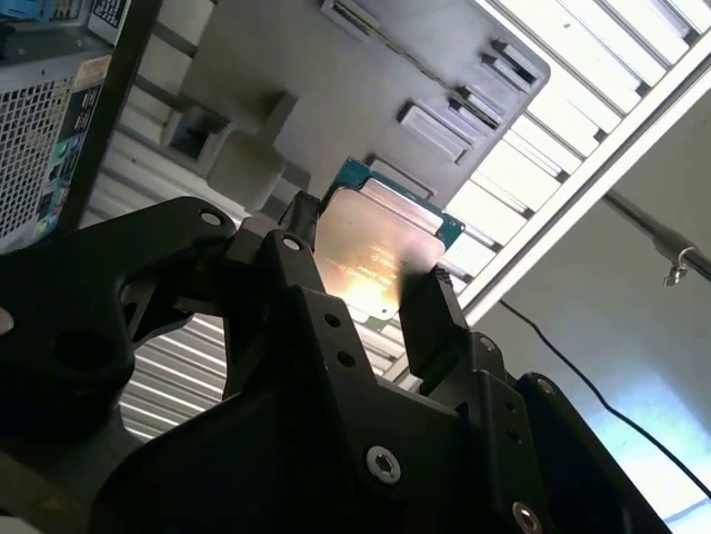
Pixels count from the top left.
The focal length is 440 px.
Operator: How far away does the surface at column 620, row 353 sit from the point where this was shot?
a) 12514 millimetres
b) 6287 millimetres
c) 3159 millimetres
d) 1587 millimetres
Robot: d)
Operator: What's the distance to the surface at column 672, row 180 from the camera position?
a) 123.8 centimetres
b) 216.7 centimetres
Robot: a)
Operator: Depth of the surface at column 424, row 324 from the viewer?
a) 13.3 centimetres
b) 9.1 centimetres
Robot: a)
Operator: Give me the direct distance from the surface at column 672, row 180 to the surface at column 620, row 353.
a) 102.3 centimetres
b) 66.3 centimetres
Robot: b)
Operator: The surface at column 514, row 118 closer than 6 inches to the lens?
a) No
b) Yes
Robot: a)
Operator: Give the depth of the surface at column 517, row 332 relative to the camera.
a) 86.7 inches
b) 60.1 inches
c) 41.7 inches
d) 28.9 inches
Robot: b)
